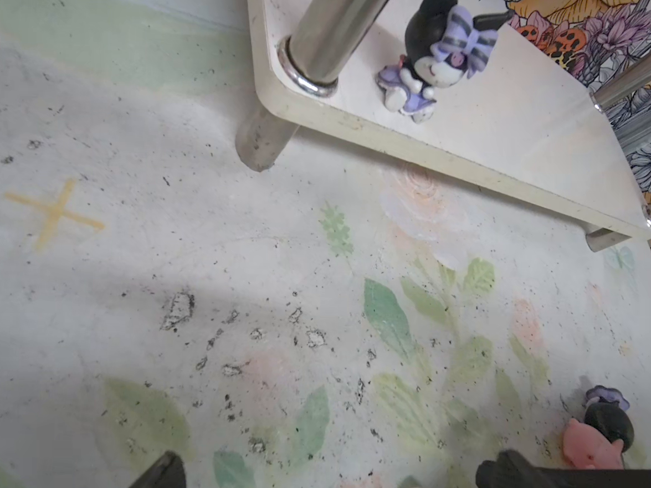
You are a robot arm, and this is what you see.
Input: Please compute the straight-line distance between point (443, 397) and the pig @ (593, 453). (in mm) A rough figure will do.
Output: 133
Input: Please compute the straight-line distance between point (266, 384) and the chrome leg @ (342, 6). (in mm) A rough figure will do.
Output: 151
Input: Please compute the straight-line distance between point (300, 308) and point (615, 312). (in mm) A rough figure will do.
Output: 438
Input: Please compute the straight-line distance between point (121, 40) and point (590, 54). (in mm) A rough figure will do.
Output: 723
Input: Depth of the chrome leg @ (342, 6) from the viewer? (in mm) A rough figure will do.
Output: 143
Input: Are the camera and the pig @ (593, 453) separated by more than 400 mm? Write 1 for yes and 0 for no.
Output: 0
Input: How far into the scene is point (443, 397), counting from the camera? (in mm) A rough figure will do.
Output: 230
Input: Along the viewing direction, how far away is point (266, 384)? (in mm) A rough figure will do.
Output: 174
